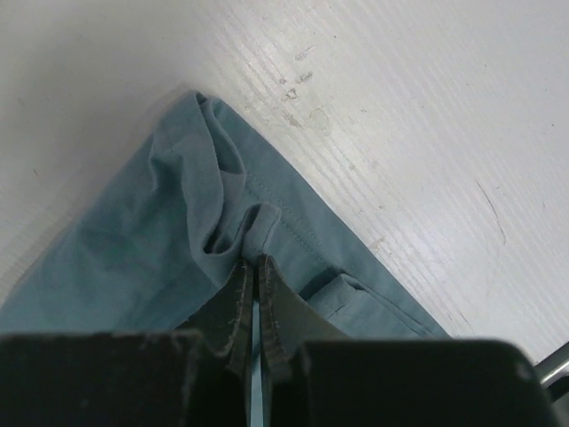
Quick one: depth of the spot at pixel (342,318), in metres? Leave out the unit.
0.214

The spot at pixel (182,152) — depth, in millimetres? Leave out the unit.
161

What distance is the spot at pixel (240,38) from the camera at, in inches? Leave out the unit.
6.4

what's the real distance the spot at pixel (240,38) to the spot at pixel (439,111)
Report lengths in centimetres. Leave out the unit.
10.3

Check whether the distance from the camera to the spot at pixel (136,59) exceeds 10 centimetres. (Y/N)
Y

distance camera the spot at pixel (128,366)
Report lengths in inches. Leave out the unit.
1.2

